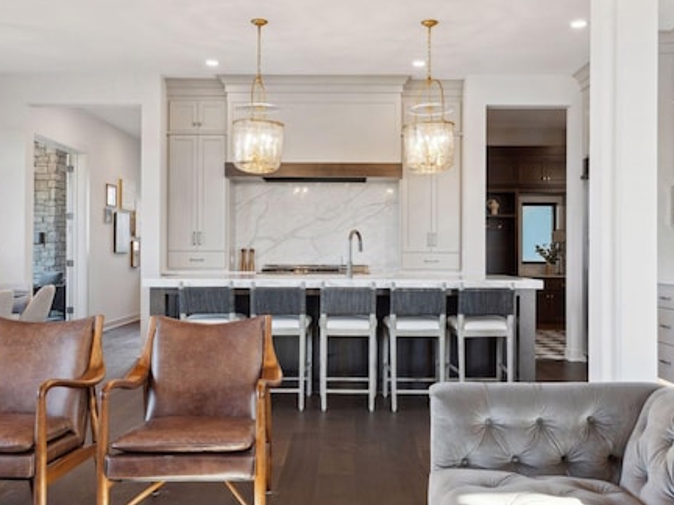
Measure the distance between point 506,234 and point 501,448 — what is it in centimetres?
887

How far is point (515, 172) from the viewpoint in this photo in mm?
10131

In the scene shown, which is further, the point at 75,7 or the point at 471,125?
the point at 471,125

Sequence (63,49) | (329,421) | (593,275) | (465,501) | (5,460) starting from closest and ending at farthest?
1. (465,501)
2. (5,460)
3. (593,275)
4. (329,421)
5. (63,49)

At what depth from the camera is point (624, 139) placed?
8.88ft

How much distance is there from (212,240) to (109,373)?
6.04 feet

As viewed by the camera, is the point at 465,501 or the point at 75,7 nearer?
the point at 465,501

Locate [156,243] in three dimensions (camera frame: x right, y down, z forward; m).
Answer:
(-1.91, -0.09, 6.72)

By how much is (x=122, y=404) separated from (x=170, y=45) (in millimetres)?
3201

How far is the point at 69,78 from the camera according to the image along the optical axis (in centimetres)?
677

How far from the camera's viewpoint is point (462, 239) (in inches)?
265

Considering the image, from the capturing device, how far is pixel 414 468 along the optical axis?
3.26 meters

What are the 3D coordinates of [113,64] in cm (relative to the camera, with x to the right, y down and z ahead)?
(-226, -190, 639)

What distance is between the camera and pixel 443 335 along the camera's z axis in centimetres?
441

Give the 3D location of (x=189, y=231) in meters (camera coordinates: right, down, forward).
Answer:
(-1.62, -0.23, 6.94)

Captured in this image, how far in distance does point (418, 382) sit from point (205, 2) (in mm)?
3346

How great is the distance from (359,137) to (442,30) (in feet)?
5.66

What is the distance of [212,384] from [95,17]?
12.0 ft

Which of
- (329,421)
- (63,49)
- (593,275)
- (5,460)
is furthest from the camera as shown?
(63,49)

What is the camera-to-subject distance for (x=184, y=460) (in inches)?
90.9

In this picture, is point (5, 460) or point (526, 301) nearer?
point (5, 460)

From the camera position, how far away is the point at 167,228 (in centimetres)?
695

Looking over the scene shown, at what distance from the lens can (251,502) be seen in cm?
278
